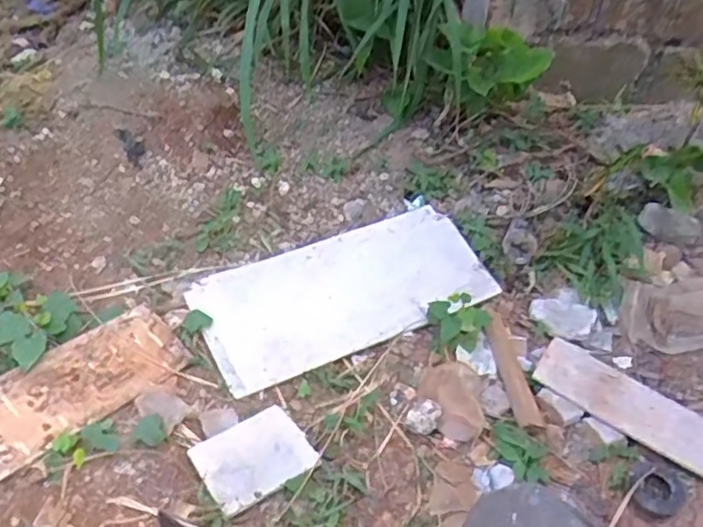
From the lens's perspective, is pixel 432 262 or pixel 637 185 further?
pixel 637 185

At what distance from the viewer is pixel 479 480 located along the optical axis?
3.362 feet

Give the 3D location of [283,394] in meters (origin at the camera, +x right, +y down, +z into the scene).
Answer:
(-0.108, 0.209, 1.077)

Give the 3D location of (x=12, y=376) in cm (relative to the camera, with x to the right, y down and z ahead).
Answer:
(-47.8, 15.9, 96.6)

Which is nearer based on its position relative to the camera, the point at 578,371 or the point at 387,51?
the point at 578,371

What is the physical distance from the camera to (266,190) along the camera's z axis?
1324 millimetres

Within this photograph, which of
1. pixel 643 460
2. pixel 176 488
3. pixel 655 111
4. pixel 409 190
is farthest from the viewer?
pixel 655 111

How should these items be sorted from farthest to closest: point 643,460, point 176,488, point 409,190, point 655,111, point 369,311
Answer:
point 655,111 → point 409,190 → point 369,311 → point 643,460 → point 176,488

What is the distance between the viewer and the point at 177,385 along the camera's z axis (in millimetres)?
1044

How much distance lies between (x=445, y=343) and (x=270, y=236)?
1.261 ft

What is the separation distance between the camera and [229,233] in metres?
1.25

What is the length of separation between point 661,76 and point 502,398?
1147mm

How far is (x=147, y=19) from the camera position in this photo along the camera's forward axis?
1.60 metres

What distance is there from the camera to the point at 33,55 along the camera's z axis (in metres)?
1.53

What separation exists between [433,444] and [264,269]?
0.42 m

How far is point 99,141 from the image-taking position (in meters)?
1.33

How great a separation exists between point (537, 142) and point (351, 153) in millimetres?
448

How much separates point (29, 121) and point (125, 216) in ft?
0.96

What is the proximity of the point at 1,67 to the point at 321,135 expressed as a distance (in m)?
0.74

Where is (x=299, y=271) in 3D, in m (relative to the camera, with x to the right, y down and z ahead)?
(-0.092, 0.015, 1.214)

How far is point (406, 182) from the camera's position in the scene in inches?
55.17

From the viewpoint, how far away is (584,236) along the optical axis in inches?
52.56

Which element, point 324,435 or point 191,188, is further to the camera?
point 191,188
